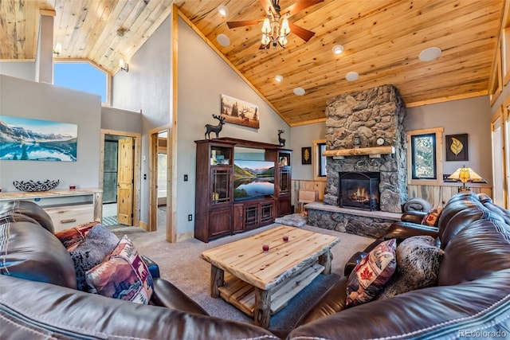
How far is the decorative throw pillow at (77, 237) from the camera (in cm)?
150.1
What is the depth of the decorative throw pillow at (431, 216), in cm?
257.1
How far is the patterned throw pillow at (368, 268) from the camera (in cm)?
122.9
